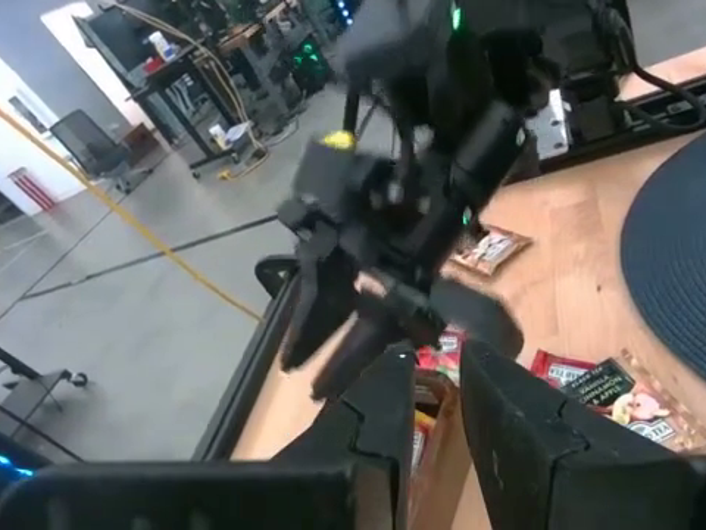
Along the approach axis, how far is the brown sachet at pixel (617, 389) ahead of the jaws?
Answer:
Approximately 0.165 m.
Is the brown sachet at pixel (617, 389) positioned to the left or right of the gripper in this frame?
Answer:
Right, that's it.
